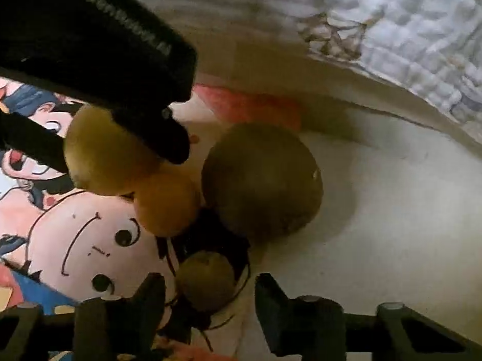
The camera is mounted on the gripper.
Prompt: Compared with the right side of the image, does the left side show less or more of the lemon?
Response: more

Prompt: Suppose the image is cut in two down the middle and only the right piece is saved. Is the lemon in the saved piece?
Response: no

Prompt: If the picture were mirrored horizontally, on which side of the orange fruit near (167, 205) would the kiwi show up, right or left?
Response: left

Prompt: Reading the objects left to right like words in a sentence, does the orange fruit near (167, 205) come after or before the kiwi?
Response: before

